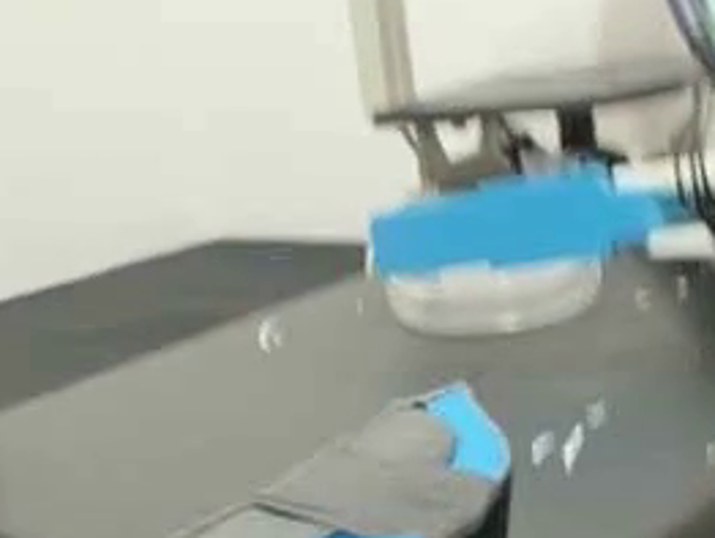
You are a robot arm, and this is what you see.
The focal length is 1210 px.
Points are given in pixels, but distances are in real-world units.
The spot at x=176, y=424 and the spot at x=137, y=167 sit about 33.2 in from each other.
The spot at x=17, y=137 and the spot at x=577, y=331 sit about 31.4 in from each other.
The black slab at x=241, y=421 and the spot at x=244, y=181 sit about 32.8 in from each other.
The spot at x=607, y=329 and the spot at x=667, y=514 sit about 5.3 in from each other.
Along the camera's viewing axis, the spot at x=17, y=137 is 43.0 in out.
